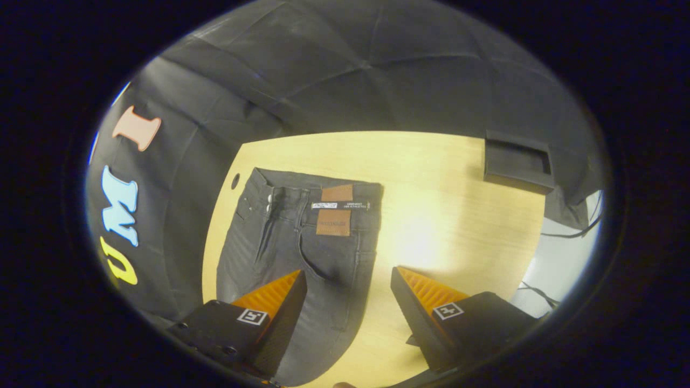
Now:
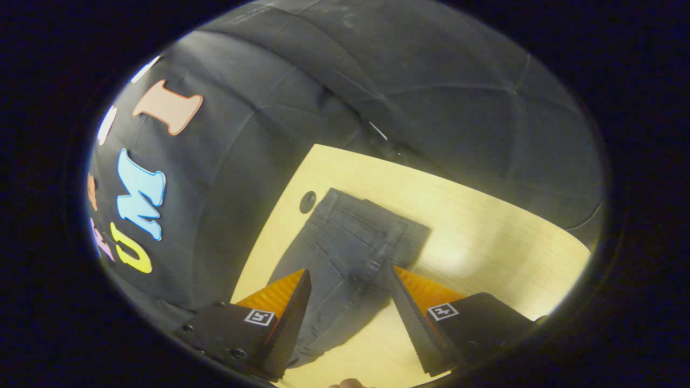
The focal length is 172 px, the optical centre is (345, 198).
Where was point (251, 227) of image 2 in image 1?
[205, 219]
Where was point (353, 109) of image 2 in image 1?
[272, 114]
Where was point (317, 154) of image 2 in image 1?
[242, 151]
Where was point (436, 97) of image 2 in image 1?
[317, 91]
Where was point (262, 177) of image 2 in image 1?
[208, 176]
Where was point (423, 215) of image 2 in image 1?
[283, 162]
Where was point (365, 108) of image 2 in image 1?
[278, 111]
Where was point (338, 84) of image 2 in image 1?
[255, 97]
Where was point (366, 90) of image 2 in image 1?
[274, 97]
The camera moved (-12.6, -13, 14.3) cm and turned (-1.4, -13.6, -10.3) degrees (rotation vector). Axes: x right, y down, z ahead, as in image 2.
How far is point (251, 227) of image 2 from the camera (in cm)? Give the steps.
Same point in image 1: (205, 219)
Lens distortion: too large to triangulate
Depth: about 55.6 cm
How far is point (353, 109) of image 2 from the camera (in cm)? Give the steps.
Same point in image 1: (272, 114)
Lens distortion: too large to triangulate
Depth: about 58.0 cm
